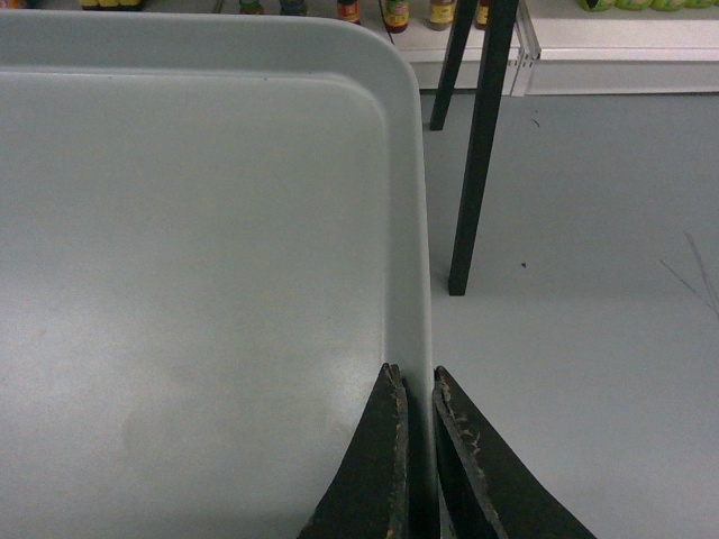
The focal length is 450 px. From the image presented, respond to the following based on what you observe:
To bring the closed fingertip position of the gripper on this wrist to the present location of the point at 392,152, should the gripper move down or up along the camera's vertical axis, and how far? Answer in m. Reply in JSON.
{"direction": "up", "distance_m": 0.060}

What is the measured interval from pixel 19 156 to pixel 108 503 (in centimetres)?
10.9

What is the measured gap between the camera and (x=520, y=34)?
126.8cm

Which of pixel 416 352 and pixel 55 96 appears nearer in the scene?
pixel 416 352

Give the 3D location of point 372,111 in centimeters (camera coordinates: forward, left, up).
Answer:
(14.3, -0.2, 5.2)

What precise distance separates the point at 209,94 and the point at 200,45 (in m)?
0.016

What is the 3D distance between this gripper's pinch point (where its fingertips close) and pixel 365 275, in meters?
0.030

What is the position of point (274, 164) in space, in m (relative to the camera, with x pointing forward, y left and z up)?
(0.135, 0.028, 0.033)

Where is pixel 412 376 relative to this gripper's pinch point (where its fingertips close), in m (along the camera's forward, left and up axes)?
(-0.008, 0.000, 0.002)

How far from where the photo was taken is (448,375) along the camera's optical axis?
8.5 cm

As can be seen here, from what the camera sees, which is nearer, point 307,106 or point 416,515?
point 416,515

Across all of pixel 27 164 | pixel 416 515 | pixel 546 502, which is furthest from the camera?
pixel 27 164

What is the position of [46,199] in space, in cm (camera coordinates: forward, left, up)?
(12.7, 9.2, 2.2)

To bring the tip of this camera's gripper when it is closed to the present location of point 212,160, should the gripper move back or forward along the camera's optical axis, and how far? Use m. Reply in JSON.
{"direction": "forward", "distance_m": 0.034}

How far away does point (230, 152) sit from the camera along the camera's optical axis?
137 mm

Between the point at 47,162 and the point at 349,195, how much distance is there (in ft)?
0.302

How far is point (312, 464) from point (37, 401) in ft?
0.209

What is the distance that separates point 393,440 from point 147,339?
2.60 inches

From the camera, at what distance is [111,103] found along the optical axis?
14.5 centimetres

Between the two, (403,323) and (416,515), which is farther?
(403,323)

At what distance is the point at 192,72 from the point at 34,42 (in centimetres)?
5.3

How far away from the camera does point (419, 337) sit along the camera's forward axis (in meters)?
0.097

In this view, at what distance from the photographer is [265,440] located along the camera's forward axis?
0.097 m

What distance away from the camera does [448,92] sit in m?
1.147

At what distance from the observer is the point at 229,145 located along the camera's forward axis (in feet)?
0.454

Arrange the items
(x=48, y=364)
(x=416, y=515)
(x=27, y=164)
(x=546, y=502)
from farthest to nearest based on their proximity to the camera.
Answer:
(x=27, y=164)
(x=48, y=364)
(x=416, y=515)
(x=546, y=502)

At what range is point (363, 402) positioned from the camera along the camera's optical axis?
102mm
